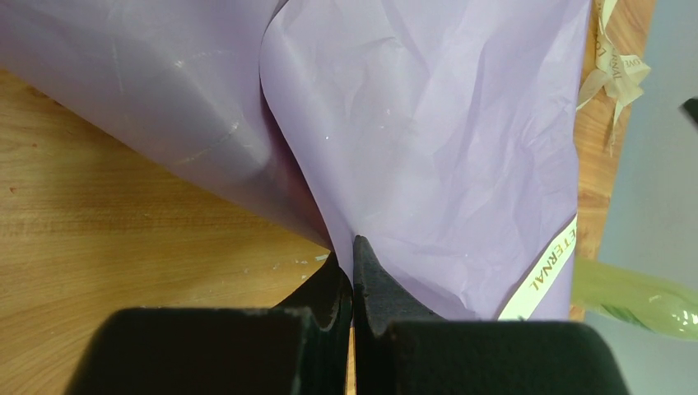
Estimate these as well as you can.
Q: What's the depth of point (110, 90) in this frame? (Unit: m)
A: 0.105 m
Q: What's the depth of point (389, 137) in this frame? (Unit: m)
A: 0.182 m
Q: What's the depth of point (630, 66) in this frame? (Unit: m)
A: 0.464 m
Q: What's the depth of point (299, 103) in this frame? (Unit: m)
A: 0.143 m
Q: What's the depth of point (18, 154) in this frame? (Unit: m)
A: 0.099 m
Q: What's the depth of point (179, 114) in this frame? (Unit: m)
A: 0.116 m
